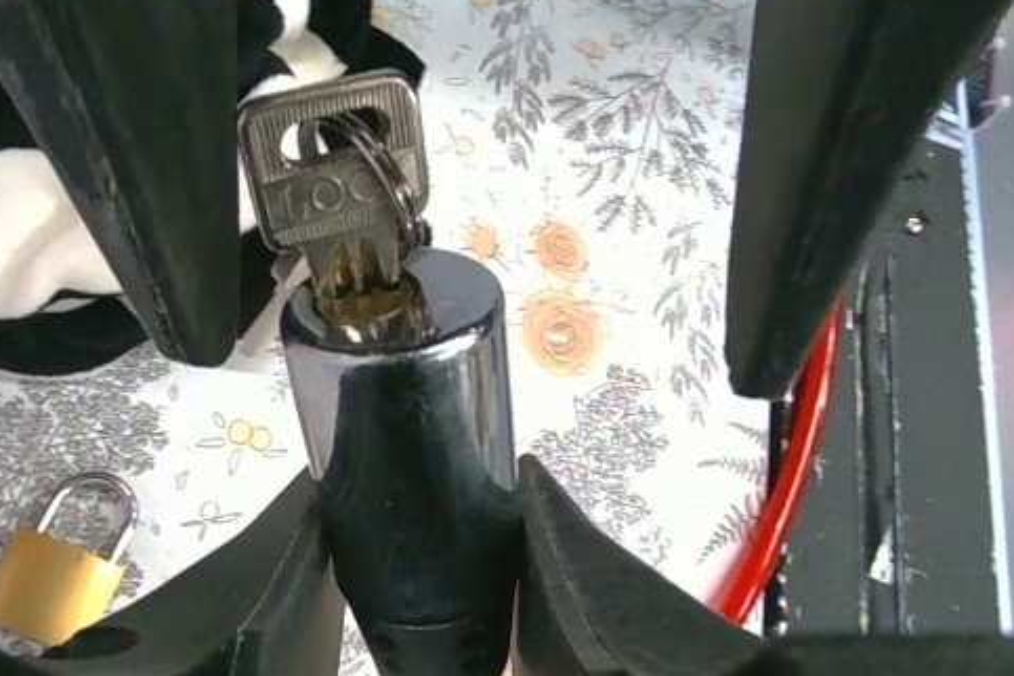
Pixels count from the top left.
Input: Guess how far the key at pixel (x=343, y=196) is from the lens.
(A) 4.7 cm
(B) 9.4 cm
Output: B
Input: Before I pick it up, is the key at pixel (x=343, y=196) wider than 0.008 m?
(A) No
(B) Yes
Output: B
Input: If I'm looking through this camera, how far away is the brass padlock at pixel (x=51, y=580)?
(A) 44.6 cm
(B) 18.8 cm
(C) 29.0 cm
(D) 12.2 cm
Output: C
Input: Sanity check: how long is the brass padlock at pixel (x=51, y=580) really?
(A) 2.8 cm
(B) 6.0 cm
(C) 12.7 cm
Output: B
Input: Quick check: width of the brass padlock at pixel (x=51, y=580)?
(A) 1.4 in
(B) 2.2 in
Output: A
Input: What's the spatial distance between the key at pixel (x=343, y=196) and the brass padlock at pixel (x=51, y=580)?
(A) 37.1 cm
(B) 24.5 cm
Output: B
